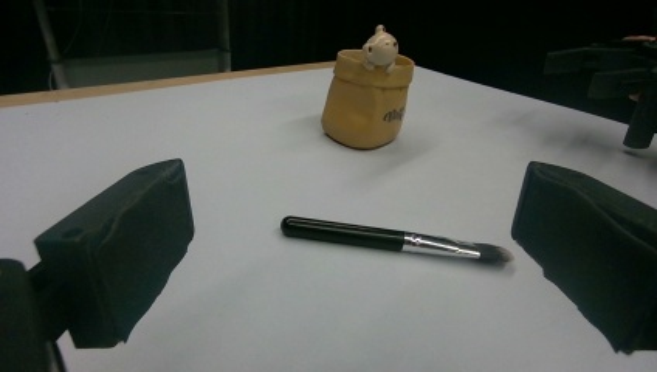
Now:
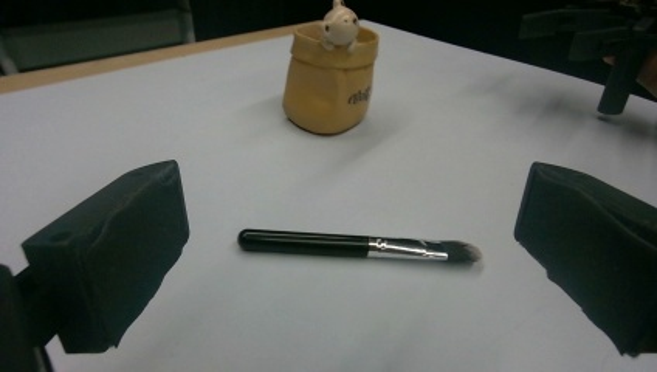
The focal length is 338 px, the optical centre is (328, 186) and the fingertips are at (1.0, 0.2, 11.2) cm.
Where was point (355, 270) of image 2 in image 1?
[390, 263]
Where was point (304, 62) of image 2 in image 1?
[345, 81]
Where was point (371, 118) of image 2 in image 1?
[403, 139]
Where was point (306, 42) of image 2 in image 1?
[348, 63]
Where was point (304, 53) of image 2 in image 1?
[346, 72]
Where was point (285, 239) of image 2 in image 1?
[325, 227]
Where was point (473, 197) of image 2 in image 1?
[502, 209]
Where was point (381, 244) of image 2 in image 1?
[416, 239]
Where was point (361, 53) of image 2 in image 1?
[398, 75]
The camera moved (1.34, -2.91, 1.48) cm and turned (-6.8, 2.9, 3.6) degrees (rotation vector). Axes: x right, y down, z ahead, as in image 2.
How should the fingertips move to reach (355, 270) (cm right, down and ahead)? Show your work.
In image 1: (390, 263)
Lens distortion: small
Corrected for the turn = (390, 263) rotated by (6.8, -2.9, -3.6) degrees = (375, 218)
Shift in y = 218 − 270 = -52 px
Pixels from centre = 218 − 186 = 32 px
Depth = (focal length × move down − pixels from centre × move ahead) ÷ shift = (338 × (-2.91) − 32 × 1.48) ÷ (-52) = (-983.58 − 47.36) ÷ (-52) = -1030.94 ÷ (-52) = 19.8 cm
Right of the camera = (x − centre x) × depth ÷ focal length = (355 − 328) × 19.8 ÷ 338 = 1.6 cm
Down from the camera = (y − centre y) × depth ÷ focal length = (270 − 186) × 19.8 ÷ 338 = 4.9 cm
From the fingertips = (right, down, depth) − fingertips = (1.6, 4.9, 19.8) − (1.0, 0.2, 11.2) = (0.6, 4.7, 8.6) cm
Between the fingers? no
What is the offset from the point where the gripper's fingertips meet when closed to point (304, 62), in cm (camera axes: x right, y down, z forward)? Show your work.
In image 1: (345, 81)
Lens distortion: small
Corrected for the turn = (345, 81) rotated by (6.8, -2.9, -3.6) degrees = (320, 35)
Shift in y = 35 − 62 = -27 px
Pixels from centre = 35 − 186 = -151 px
Depth = (focal length × move down − pixels from centre × move ahead) ÷ shift = (338 × (-2.91) − (-151) × 1.48) ÷ (-27) = (-983.58 − (-223.48)) ÷ (-27) = -760.1 ÷ (-27) = 28.2 cm
Right of the camera = (x − centre x) × depth ÷ focal length = (304 − 328) × 28.2 ÷ 338 = -2.0 cm
Down from the camera = (y − centre y) × depth ÷ focal length = (62 − 186) × 28.2 ÷ 338 = -10.3 cm
From the fingertips = (right, down, depth) − fingertips = (-2.0, -10.3, 28.2) − (1.0, 0.2, 11.2) = (-3.0, -10.5, 17.0) cm
Between the fingers? no
